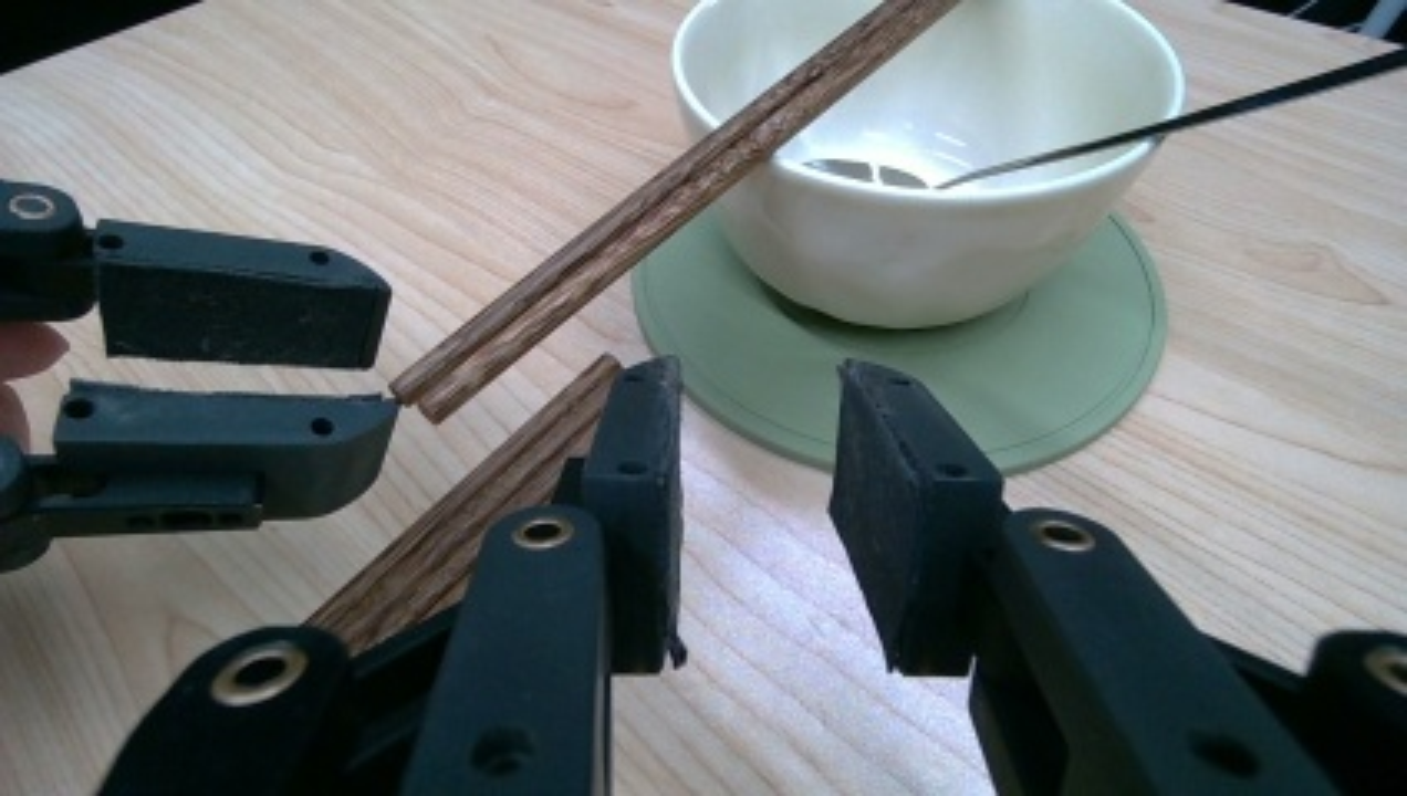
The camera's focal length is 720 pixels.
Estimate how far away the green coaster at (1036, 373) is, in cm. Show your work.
Physical size ≈ 14.4 cm
Opposite edges: (647, 339), (1158, 348)
Apparent size = √((1158 − 647)² + (348 − 339)²) = 511 px
Distance from the camera = focal length × physical size / apparent size = 720 × 14.4 / 511 = 20.3 cm
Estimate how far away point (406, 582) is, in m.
0.16
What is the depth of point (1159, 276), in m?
0.22
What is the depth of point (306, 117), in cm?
29.9
